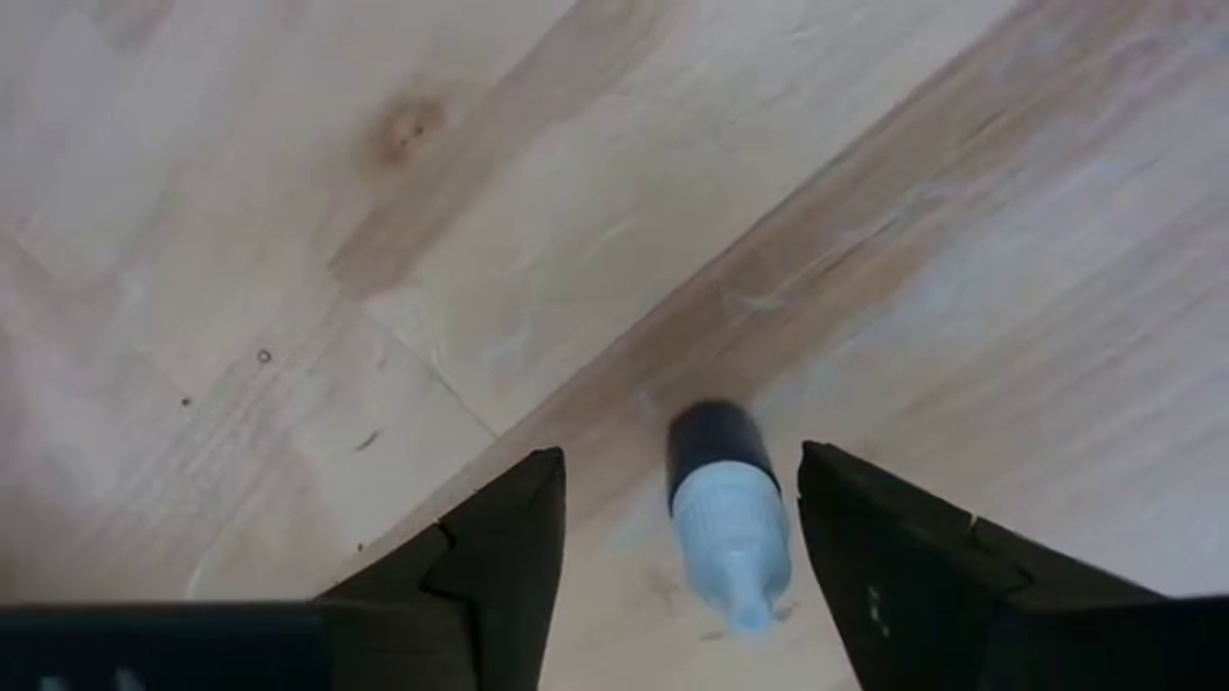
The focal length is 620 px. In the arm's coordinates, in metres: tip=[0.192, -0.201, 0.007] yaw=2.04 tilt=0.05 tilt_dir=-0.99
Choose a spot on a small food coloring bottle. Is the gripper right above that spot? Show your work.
Small food coloring bottle: pixel (728, 509)
Where the gripper would land: (677, 460)
Error right in the image: about 0.007 m
Error up in the image: about 0.002 m
Image right, in the arm's axes = (cos(yaw), sin(yaw)) = (cos(2.04), sin(2.04)) = (-0.452, 0.892)
Image up, in the arm's axes = (-sin(yaw), cos(yaw)) = (-0.892, -0.452)
Move = error right * image right + error up * image up = 0.007 * (-0.452, 0.892) + 0.002 * (-0.892, -0.452) = (-0.005, 0.005) m
Target = tip + move = (0.192, -0.201) + (-0.005, 0.005) = (0.187, -0.196) m
Distance to move = sqrt((-0.005)^2 + 0.005^2) = 0.007 m
Lined up (within 0.02 m)? 0.007 < 0.02, so yes
